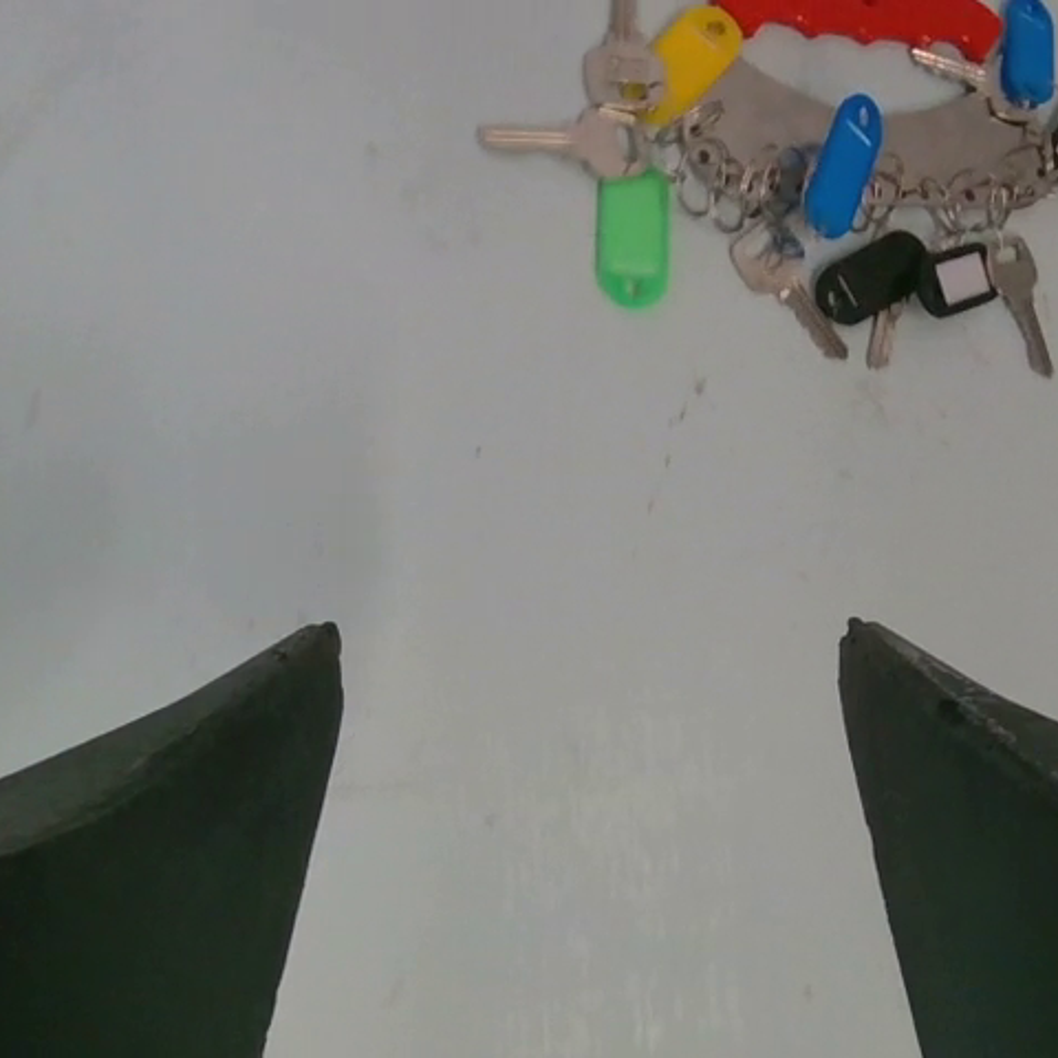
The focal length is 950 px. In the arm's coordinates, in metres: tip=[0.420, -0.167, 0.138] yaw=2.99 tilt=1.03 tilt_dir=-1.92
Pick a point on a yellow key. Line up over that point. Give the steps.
Yellow key: at (699, 42)
Going straight down, the gripper lands at: (451, 652)
Error right in the image ≈ 0.073 m
Error up in the image ≈ 0.194 m
Image right, in the arm's axes = (cos(yaw), sin(yaw)) = (cos(2.99), sin(2.99)) = (-0.989, 0.151)
Image up, in the arm's axes = (-sin(yaw), cos(yaw)) = (-0.151, -0.989)
Move = error right · image right + error up · image up = 0.073 · (-0.989, 0.151) + 0.194 · (-0.151, -0.989) = (-0.101, -0.181) m
Target = tip + move = (0.420, -0.167) + (-0.101, -0.181) = (0.319, -0.348) m
Length of the move = √((-0.101)² + (-0.181)²) = 0.207 m
Already lined up (within 0.02 m)? 0.207 ≥ 0.02, so no
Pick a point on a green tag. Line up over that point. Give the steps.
Green tag: at (635, 199)
Going straight down, the gripper lands at: (451, 652)
Error right in the image ≈ 0.053 m
Error up in the image ≈ 0.141 m
Image right, in the arm's axes = (cos(yaw), sin(yaw)) = (cos(2.99), sin(2.99)) = (-0.989, 0.151)
Image up, in the arm's axes = (-sin(yaw), cos(yaw)) = (-0.151, -0.989)
Move = error right · image right + error up · image up = 0.053 · (-0.989, 0.151) + 0.141 · (-0.151, -0.989) = (-0.074, -0.131) m
Target = tip + move = (0.420, -0.167) + (-0.074, -0.131) = (0.346, -0.298) m
Length of the move = √((-0.074)² + (-0.131)²) = 0.150 m
Already lined up (within 0.02 m)? 0.150 ≥ 0.02, so no
